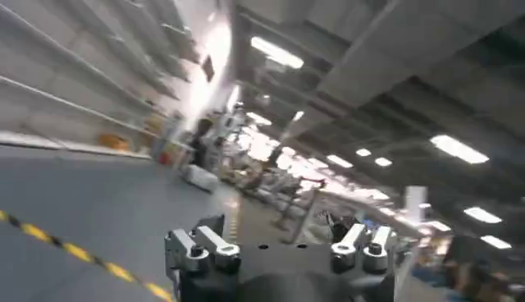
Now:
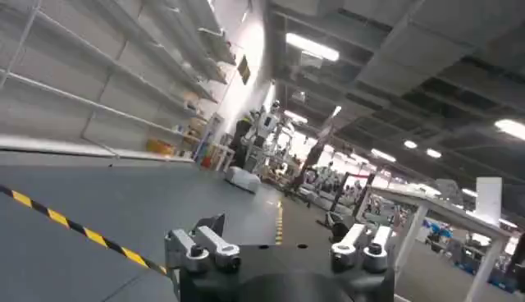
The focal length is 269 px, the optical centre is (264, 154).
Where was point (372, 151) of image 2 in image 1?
[329, 157]
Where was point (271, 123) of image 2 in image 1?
[232, 124]
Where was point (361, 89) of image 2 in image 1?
[321, 97]
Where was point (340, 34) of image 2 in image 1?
[304, 43]
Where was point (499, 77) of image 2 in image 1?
[438, 98]
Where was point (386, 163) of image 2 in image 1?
[342, 169]
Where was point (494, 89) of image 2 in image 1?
[433, 108]
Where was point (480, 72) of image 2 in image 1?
[423, 92]
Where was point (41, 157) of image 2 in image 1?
out of view
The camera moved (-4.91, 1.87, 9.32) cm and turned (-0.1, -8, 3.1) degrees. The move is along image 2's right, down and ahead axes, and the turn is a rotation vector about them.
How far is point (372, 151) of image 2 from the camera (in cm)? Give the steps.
In image 1: (329, 157)
Lens distortion: small
Corrected for the turn = (329, 157) rotated by (0.1, 8, -3.1) degrees = (370, 152)
Parallax in x = 370 − 372 = -2 px, too small to triangulate
Depth by eye ≈ 818.5 cm
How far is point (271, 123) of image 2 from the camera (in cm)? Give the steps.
In image 1: (232, 124)
Lens distortion: small
Corrected for the turn = (232, 124) rotated by (0.1, 8, -3.1) degrees = (268, 124)
Parallax in x = 268 − 271 = -3 px, too small to triangulate
Depth by eye ≈ 497.8 cm
